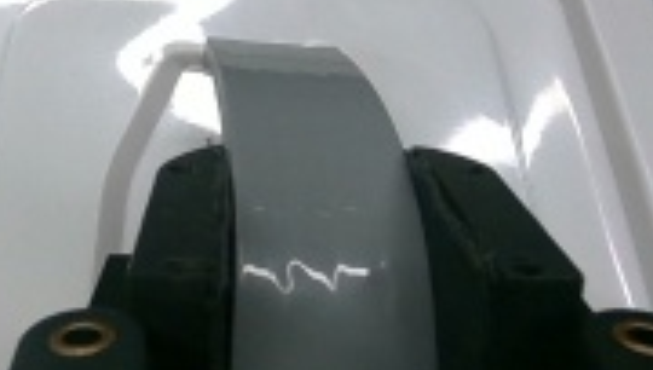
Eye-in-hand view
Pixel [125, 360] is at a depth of 0.066 m.
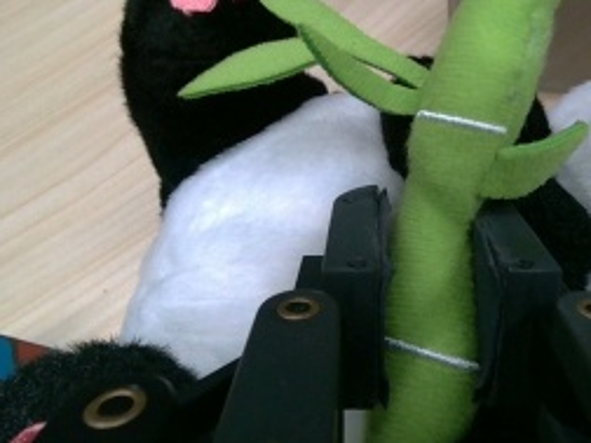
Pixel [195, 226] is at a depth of 0.106 m.
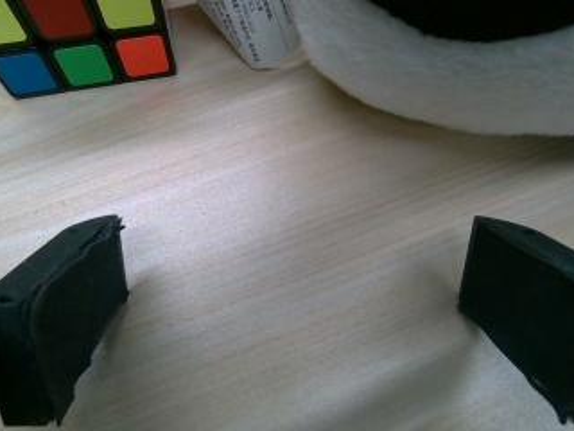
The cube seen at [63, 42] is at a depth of 0.110 m.
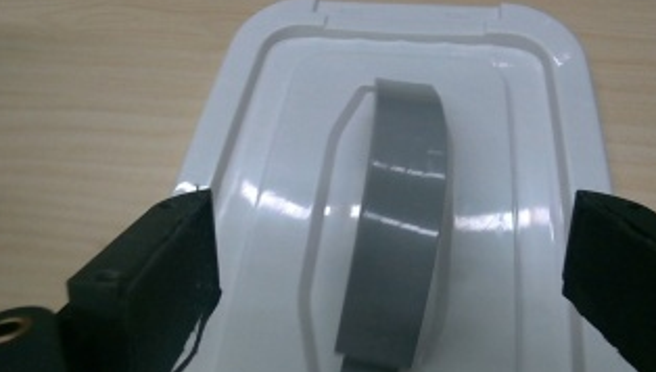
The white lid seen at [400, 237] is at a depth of 0.131 m.
